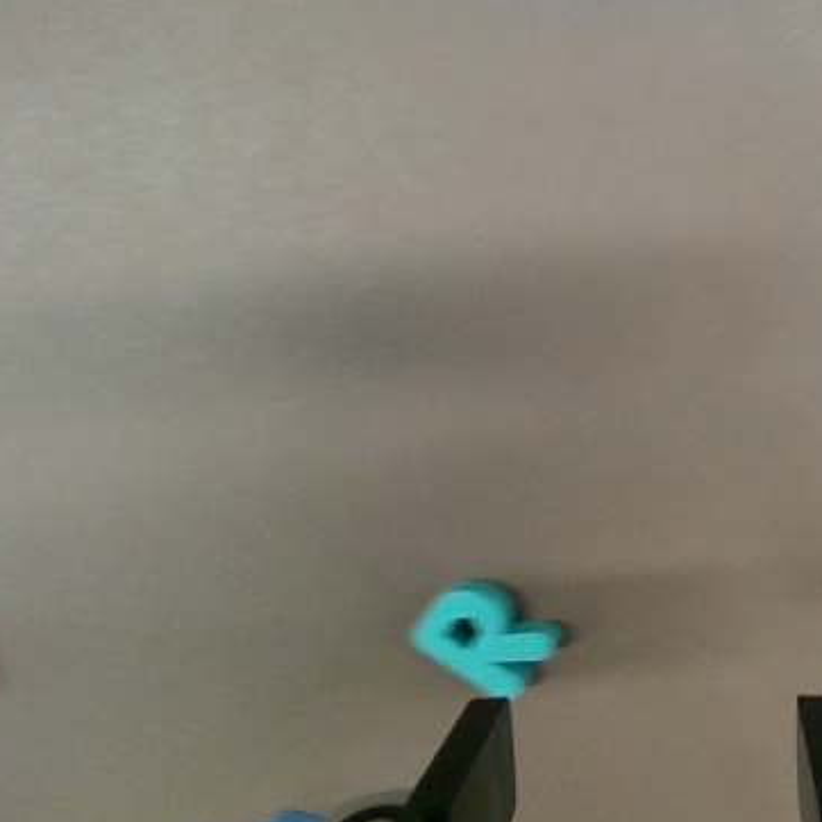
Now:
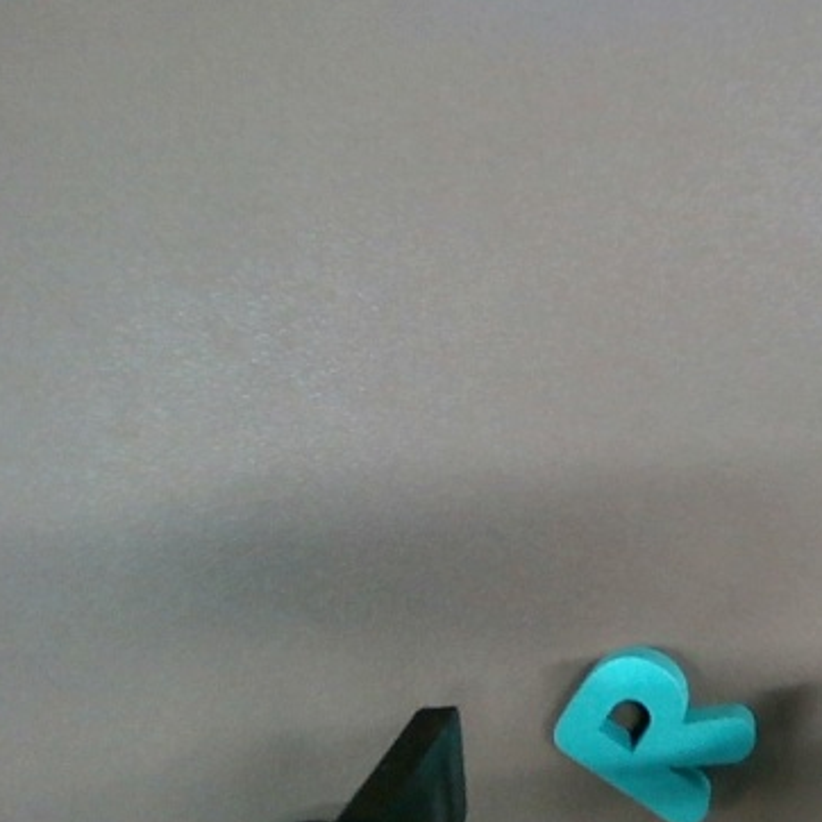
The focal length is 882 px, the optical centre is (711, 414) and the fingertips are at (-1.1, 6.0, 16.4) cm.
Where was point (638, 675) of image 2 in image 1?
[471, 603]
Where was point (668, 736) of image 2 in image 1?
[491, 642]
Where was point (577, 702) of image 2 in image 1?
[426, 617]
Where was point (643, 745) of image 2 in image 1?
[472, 646]
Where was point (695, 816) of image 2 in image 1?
[509, 692]
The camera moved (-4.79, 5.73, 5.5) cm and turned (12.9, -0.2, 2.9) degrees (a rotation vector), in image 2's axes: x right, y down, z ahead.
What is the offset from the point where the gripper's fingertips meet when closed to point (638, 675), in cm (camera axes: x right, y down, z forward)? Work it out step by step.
Same point in image 1: (471, 603)
Lens distortion: small
With the camera's turn undone = (471, 603) rotated by (-12.9, 0.2, -2.9) degrees = (471, 838)
Parallax in x = 471 - 638 = -167 px
Pixels from centre = 471 - 711 = -240 px
Depth = (focal length * move right - pixels from centre * move ahead) / parallax = (882 * (-4.79) - (-240) * 5.5) / (-167) = (-4224.78 - (-1320)) / (-167) = -2904.78 / (-167) = 17.4 cm
Right of the camera = (x - centre x) * depth / focal length = (638 - 711) * 17.4 / 882 = -1.4 cm
Down from the camera = (y - centre y) * depth / focal length = (675 - 414) * 17.4 / 882 = 5.1 cm
Offset = (right, down, depth) - fingertips = (-1.4, 5.1, 17.4) - (-1.1, 6.0, 16.4) = (-0.3, -0.9, 1.0) cm
Between the fingers? maybe
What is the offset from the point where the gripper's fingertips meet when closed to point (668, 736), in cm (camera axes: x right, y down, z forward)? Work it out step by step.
Same point in image 1: (491, 642)
Lens distortion: small
With the camera's turn undone = (491, 642) rotated by (-12.9, 0.2, -2.9) degrees = (492, 883)
Parallax in x = 492 - 668 = -176 px
Pixels from centre = 492 - 711 = -219 px
Depth = (focal length * move right - pixels from centre * move ahead) / parallax = (882 * (-4.79) - (-219) * 5.5) / (-176) = (-4224.78 - (-1204.5)) / (-176) = -3020.28 / (-176) = 17.2 cm
Right of the camera = (x - centre x) * depth / focal length = (668 - 711) * 17.2 / 882 = -0.8 cm
Down from the camera = (y - centre y) * depth / focal length = (736 - 414) * 17.2 / 882 = 6.3 cm
Offset = (right, down, depth) - fingertips = (-0.8, 6.3, 17.2) - (-1.1, 6.0, 16.4) = (0.3, 0.3, 0.8) cm
Between the fingers? maybe
